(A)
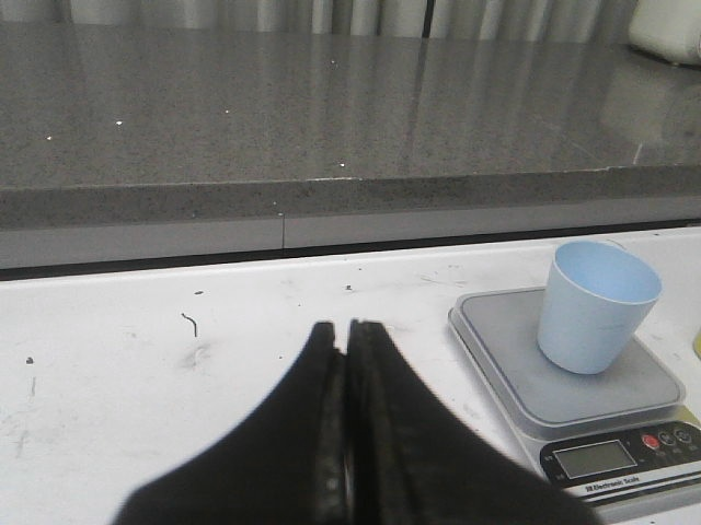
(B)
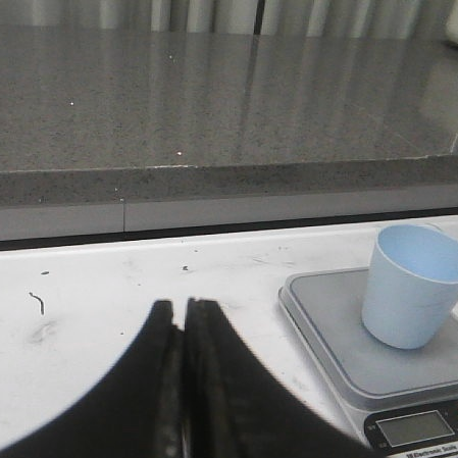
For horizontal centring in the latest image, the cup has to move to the left.
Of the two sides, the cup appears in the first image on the right.
